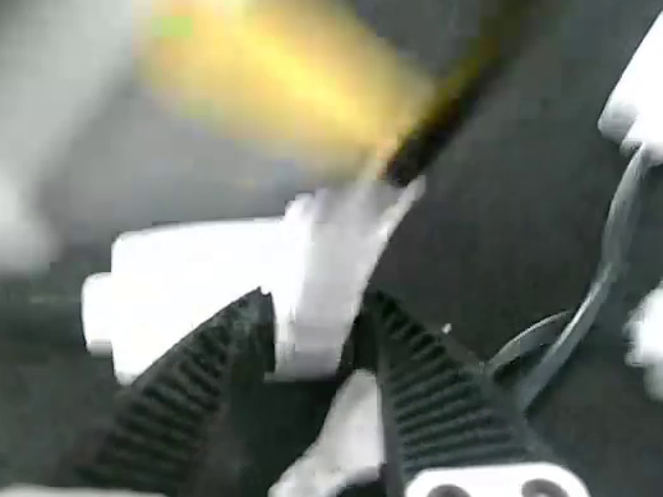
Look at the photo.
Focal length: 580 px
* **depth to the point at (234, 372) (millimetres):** 104
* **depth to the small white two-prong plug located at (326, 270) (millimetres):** 107
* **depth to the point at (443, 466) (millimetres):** 84
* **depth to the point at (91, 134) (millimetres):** 154
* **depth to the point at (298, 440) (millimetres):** 132
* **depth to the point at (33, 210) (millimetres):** 148
